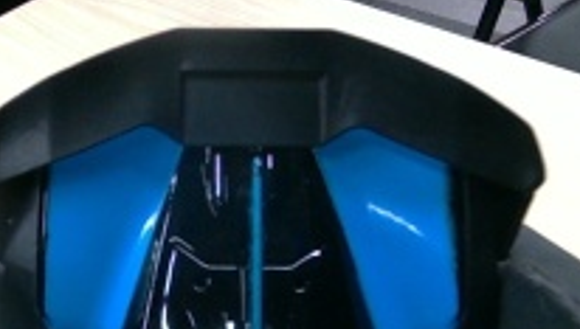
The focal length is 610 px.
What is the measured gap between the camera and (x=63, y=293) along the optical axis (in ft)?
0.229

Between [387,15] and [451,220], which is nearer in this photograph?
[451,220]

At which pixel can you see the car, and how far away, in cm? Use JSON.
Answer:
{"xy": [254, 220], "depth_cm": 7.3}

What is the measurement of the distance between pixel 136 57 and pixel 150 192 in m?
0.016

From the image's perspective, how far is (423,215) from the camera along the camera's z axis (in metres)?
0.077

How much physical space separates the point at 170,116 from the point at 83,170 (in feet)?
0.040

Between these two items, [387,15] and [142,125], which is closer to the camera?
[142,125]

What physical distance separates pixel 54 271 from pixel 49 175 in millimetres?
12

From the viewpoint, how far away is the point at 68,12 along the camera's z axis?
51.9cm

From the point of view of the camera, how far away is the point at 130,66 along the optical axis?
0.230 ft

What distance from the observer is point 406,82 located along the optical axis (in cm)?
7.4

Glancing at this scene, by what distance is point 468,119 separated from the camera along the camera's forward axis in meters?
0.075

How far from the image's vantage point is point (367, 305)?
0.244ft

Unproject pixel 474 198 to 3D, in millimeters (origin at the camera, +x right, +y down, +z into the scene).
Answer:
(22, 4, 78)

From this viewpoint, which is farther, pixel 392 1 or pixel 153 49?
pixel 392 1

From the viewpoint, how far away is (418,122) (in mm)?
74

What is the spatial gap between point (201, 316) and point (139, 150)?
0.021 meters

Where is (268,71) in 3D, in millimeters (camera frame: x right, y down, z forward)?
(-3, -11, 72)
